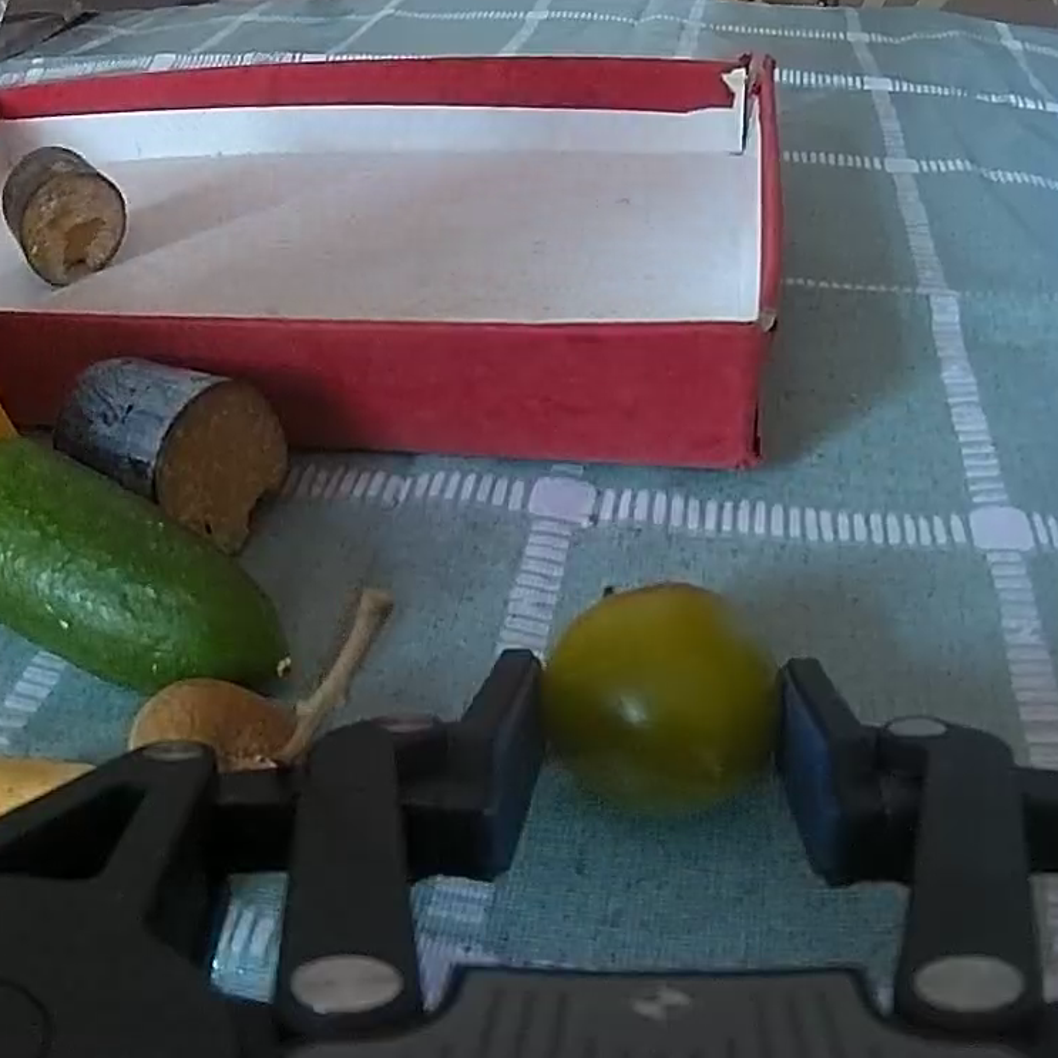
Input: Tell me if the small green round fruit at [654, 692] would slide into a 2.7 inches opening without touching the sides.
Output: Yes
Input: Estimate the distance that separates the shallow red box at [534, 255] and the small green round fruit at [654, 692]. Measure in inches.
Output: 7.7 inches
Input: Which is at a greater distance from the camera, the small green round fruit at [654, 692] or the shallow red box at [534, 255]?
Output: The shallow red box
